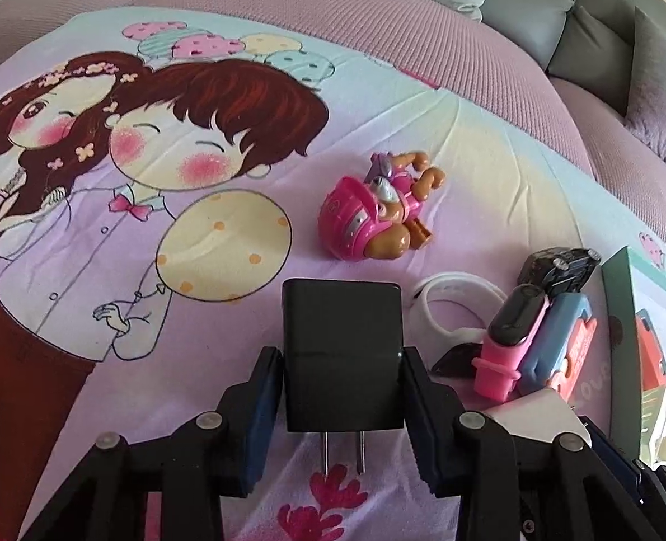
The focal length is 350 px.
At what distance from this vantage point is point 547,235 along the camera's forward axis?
0.709ft

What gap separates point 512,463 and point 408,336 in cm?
9.4

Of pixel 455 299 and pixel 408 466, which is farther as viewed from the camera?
pixel 455 299

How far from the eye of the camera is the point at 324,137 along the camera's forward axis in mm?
204

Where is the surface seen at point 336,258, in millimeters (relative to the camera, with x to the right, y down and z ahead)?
(1, -6, 167)

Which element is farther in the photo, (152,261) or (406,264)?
(406,264)

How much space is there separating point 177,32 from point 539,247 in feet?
1.185

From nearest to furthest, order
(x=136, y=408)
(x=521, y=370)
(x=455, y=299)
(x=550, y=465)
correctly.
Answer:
(x=550, y=465), (x=136, y=408), (x=521, y=370), (x=455, y=299)

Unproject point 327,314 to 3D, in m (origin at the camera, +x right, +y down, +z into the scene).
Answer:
(-0.002, 0.014, 0.111)

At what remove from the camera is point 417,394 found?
9.2cm

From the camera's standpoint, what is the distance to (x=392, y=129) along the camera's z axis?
22.7cm

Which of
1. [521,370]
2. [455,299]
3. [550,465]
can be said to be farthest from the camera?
[455,299]

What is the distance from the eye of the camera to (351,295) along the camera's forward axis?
0.114m

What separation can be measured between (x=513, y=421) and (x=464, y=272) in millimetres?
89

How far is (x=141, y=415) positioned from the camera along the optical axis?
0.110 metres

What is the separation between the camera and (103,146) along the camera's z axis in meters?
0.165

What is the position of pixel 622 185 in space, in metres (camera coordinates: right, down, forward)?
(0.441, -0.130, 0.375)

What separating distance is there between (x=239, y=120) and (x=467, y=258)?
161mm

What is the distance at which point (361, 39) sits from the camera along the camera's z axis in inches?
13.16

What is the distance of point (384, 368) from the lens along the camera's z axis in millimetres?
106

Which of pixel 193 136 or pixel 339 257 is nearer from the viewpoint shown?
pixel 339 257

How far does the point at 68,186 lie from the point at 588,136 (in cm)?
70.5

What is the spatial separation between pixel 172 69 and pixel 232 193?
0.452 ft
